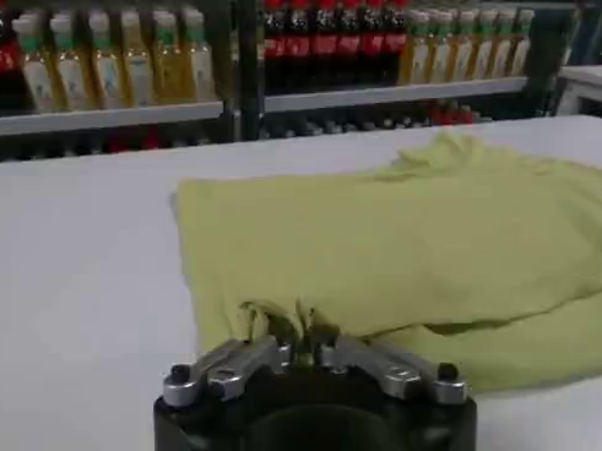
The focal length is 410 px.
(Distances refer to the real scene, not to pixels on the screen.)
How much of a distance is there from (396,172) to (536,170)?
0.180 metres

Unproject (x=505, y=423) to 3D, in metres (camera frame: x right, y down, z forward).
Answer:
(0.108, 0.105, 0.218)

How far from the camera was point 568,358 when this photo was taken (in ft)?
0.826

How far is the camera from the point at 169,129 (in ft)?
3.758

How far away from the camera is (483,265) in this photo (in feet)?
1.120

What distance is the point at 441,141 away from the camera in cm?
60.0

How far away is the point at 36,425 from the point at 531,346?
290mm

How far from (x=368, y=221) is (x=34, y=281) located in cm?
29.2

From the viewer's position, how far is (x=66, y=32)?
2.803 ft

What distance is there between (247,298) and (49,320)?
0.445 feet

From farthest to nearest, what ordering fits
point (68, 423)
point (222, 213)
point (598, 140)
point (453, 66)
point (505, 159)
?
1. point (453, 66)
2. point (598, 140)
3. point (505, 159)
4. point (222, 213)
5. point (68, 423)

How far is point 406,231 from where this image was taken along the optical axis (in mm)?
384

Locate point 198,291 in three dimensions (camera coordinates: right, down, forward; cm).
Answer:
(-7.7, 4.9, 29.7)

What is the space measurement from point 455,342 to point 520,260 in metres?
0.129

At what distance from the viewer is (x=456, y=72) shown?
1.251m

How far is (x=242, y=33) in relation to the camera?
886 mm

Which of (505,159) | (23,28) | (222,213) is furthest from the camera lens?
(23,28)

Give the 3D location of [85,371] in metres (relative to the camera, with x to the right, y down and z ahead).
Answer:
(-0.128, 0.087, 0.230)

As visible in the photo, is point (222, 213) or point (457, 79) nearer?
point (222, 213)

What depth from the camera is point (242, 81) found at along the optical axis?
93.4 centimetres

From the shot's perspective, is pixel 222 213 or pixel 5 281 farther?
pixel 222 213

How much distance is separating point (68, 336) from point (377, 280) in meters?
0.222

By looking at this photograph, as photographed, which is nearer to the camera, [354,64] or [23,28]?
[23,28]
